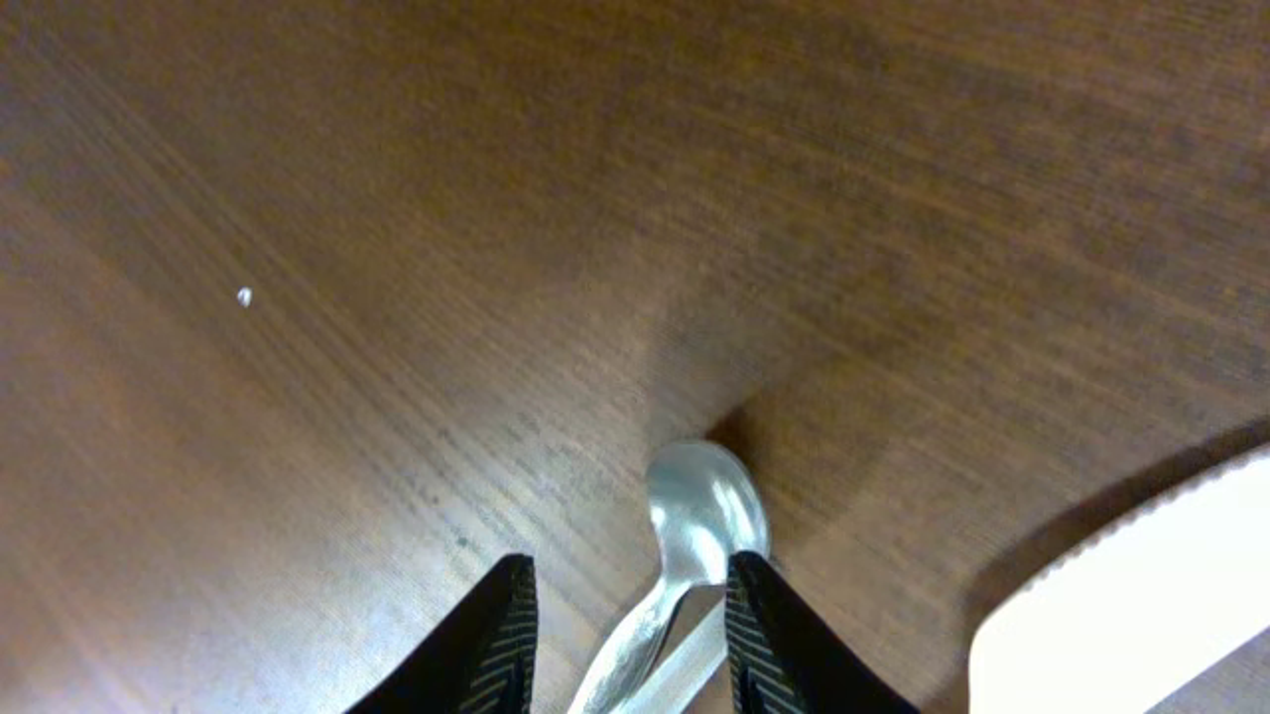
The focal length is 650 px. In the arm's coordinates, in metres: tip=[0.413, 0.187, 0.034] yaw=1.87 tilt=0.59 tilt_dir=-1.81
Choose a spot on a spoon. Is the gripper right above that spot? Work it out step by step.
Spoon: at (707, 516)
Going straight down, the gripper lands at: (715, 512)
Offset right in the picture ≈ -0.002 m
Offset up in the picture ≈ -0.002 m
Picture right, in the arm's axes = (cos(yaw), sin(yaw)) = (cos(1.87), sin(1.87)) = (-0.295, 0.956)
Picture up, in the arm's axes = (-sin(yaw), cos(yaw)) = (-0.956, -0.295)
Move = offset right × picture right + offset up × picture up = -0.002 × (-0.295, 0.956) + (-0.002) × (-0.956, -0.295) = (0.003, -0.001) m
New position = tip + move = (0.413, 0.187) + (0.003, -0.001) = (0.416, 0.186) m
Length of the move = √(0.003² + (-0.001)²) = 0.003 m
Lined up (within 0.02 m)? 0.003 < 0.02, so yes
